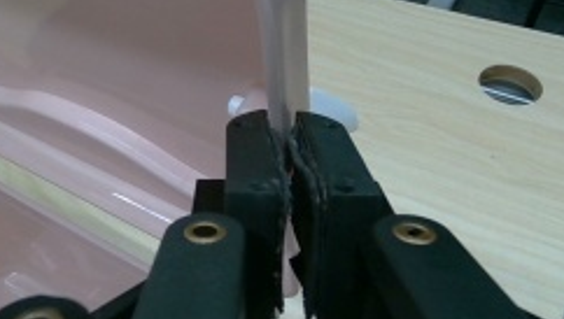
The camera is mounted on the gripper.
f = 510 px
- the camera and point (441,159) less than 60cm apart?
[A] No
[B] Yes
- B
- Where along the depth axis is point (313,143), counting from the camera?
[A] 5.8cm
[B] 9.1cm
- B
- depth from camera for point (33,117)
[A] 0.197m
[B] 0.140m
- A
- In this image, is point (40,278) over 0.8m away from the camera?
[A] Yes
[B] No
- B
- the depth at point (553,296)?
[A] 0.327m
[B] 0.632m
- A
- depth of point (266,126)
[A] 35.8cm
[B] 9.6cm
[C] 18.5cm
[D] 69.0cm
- B
